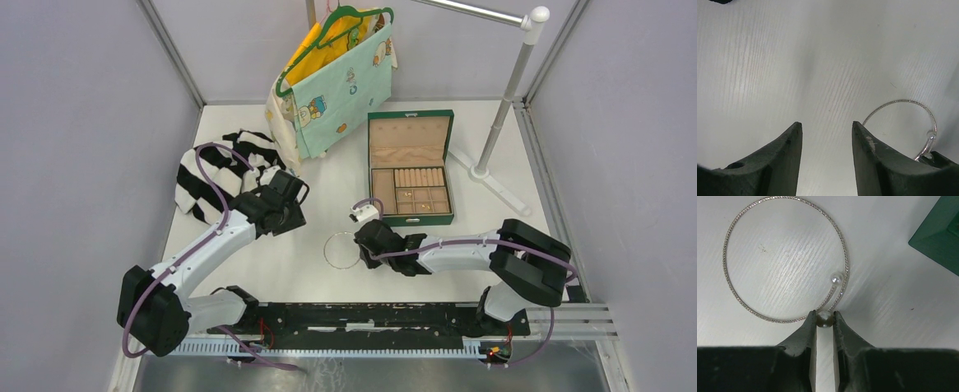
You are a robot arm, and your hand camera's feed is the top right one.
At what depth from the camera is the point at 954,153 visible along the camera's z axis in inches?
11.75

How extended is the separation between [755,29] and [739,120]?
0.103 m

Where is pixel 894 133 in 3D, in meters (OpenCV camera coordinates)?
(0.090, 0.047, 0.269)

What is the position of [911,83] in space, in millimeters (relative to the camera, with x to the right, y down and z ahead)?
(103, -18, 248)

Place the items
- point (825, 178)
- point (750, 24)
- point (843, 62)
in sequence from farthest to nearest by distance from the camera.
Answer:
point (825, 178) → point (843, 62) → point (750, 24)

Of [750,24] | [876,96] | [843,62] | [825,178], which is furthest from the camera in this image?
[825,178]

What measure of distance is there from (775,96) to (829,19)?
0.102m

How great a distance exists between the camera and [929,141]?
0.931 feet

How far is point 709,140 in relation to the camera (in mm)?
233

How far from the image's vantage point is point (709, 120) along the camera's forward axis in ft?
0.738

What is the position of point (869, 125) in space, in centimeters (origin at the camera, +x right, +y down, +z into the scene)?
(5.3, 3.5, 25.9)

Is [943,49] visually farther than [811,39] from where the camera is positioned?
Yes

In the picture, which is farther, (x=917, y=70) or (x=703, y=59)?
(x=917, y=70)

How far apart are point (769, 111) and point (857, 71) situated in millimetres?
111

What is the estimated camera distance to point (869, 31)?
0.219 m

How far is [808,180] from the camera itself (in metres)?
0.274

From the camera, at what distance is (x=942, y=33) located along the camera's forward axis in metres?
0.232

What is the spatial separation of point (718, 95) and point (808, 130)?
0.355ft

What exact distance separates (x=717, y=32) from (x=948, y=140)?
323 millimetres

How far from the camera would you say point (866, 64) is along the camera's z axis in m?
0.231

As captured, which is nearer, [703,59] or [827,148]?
[703,59]

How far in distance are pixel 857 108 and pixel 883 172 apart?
0.612 feet

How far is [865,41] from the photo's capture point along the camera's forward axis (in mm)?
222
